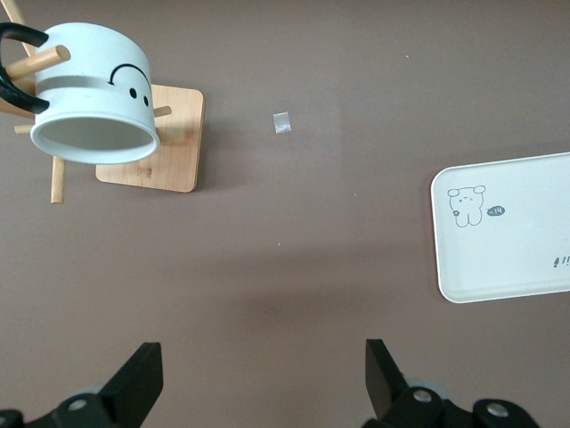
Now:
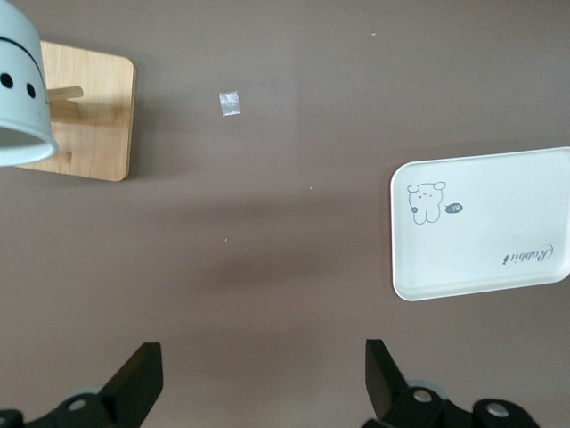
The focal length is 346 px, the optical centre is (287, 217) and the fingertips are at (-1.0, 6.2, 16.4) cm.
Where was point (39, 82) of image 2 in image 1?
[150, 95]
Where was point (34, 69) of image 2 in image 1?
[147, 87]
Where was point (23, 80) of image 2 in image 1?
[142, 93]
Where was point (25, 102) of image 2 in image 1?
[143, 108]
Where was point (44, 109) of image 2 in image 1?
[152, 115]
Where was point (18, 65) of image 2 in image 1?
[139, 83]
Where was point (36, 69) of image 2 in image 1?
[148, 87]
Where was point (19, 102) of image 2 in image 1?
[139, 108]
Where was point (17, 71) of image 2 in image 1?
[138, 87]
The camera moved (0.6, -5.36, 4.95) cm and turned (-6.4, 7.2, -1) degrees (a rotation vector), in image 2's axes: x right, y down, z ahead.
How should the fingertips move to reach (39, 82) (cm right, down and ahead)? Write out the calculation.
In image 1: (150, 95)
Lens distortion: small
With the camera's turn undone = (150, 95) rotated by (6.4, -7.2, 1) degrees = (91, 37)
Parallax in x = 91 − 39 = 52 px
Pixels from centre = 91 − 287 = -196 px
Depth = (focal length × move right − pixels from centre × move ahead) / parallax = (346 × 0.6 − (-196) × 4.95) / 52 = (207.6 − (-970.2)) / 52 = 1177.8 / 52 = 22.6 cm
Right of the camera ≈ -16.4 cm
Down from the camera ≈ -9.0 cm
From the fingertips = (right, down, depth) − fingertips = (-16.4, -9.0, 22.6) − (-1.0, 6.2, 16.4) = (-15.4, -15.2, 6.2) cm
Between the fingers? no
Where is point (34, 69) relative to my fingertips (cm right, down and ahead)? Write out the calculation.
In image 1: (147, 87)
Lens distortion: small
With the camera's turn undone = (147, 87) rotated by (6.4, -7.2, 1) degrees = (87, 27)
Parallax in x = 87 − 34 = 53 px
Pixels from centre = 87 − 287 = -200 px
Depth = (focal length × move right − pixels from centre × move ahead) / parallax = (346 × 0.6 − (-200) × 4.95) / 53 = (207.6 − (-990)) / 53 = 1197.6 / 53 = 22.6 cm
Right of the camera ≈ -16.7 cm
Down from the camera ≈ -9.8 cm
From the fingertips = (right, down, depth) − fingertips = (-16.7, -9.8, 22.6) − (-1.0, 6.2, 16.4) = (-15.7, -16.0, 6.2) cm
Between the fingers? no
